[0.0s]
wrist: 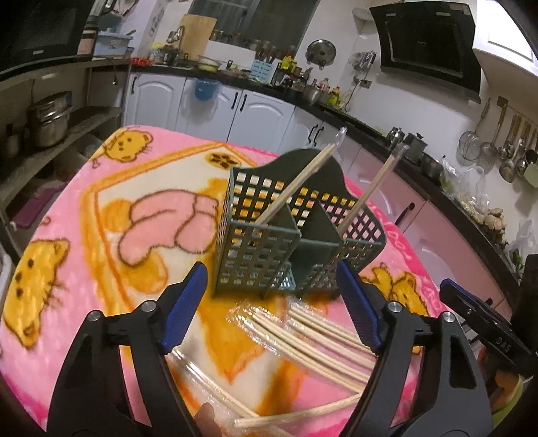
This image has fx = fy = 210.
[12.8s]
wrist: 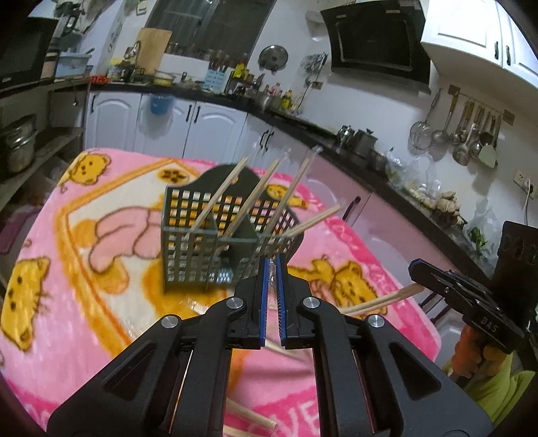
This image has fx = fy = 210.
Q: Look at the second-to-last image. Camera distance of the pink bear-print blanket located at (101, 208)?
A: 236 mm
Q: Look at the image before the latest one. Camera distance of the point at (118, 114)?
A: 990 mm
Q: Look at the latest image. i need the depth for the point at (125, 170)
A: 442 mm
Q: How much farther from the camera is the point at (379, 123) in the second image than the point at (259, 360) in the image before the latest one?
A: 935 mm
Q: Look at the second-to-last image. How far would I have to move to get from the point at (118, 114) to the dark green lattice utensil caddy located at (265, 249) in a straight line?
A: 1461 mm
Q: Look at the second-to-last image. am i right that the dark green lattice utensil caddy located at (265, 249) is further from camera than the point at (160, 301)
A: Yes
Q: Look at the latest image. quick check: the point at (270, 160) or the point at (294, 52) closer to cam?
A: The point at (270, 160)
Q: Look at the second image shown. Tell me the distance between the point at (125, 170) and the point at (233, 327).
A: 546 mm
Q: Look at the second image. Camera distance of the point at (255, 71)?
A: 1711 mm
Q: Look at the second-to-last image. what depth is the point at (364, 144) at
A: 759 mm
